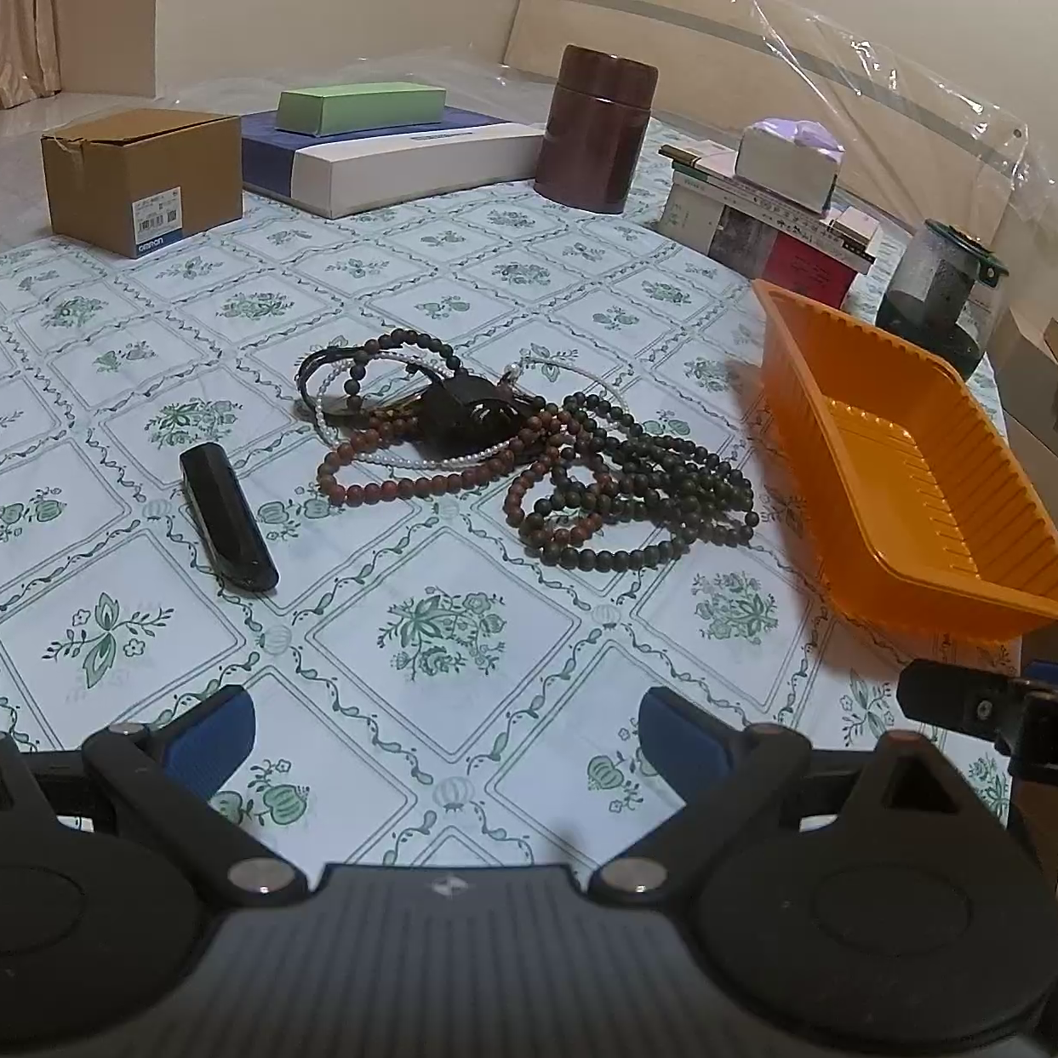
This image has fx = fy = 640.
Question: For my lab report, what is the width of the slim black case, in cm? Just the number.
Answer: 2.4

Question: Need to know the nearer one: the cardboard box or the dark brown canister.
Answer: cardboard box

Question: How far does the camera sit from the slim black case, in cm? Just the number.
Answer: 24.0

